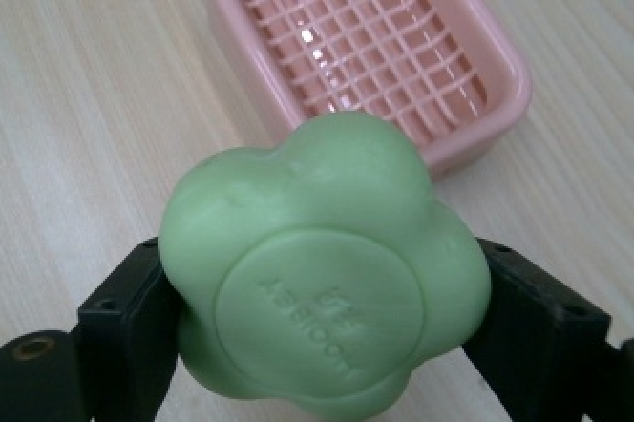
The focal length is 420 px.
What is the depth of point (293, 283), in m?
0.07
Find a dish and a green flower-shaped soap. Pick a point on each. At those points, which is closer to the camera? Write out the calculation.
Dish: pixel (380, 65), depth ~ 16.1 cm
Green flower-shaped soap: pixel (323, 266), depth ~ 6.6 cm
Comparison: 6.6 < 16.1
Answer: green flower-shaped soap
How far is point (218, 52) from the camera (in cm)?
18.0
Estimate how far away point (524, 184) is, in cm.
16.9
